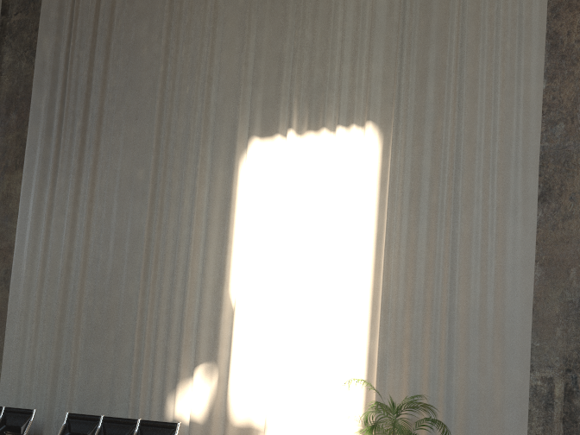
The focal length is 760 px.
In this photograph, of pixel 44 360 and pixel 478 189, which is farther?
pixel 44 360

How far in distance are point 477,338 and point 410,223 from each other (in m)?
1.51

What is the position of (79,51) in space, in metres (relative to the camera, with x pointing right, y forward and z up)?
(-3.13, 11.91, 2.43)

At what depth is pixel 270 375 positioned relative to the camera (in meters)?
8.79

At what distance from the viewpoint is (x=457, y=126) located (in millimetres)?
8509

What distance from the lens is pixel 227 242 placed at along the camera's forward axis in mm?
9643

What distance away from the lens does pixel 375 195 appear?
29.0ft

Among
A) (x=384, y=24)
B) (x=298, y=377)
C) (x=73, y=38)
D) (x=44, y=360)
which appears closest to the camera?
(x=298, y=377)

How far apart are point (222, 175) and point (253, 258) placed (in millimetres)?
1234

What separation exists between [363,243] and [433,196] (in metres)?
0.93

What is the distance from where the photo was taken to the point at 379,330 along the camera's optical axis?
8258 mm

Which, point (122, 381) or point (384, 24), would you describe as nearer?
point (384, 24)

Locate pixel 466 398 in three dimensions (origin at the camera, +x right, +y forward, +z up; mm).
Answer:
(1832, 7672, -1853)

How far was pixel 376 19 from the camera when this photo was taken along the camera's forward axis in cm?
938

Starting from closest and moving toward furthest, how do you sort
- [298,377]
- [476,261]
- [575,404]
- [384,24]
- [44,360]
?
[575,404] < [476,261] < [298,377] < [384,24] < [44,360]

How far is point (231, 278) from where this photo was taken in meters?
9.55

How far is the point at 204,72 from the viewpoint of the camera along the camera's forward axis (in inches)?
417

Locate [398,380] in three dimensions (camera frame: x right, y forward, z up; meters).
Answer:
(1.18, 8.11, -1.76)

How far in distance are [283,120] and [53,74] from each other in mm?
4337

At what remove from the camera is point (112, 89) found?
11362 mm

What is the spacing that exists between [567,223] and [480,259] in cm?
92

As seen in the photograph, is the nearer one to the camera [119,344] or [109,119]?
[119,344]

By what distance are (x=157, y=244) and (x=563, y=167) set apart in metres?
5.15
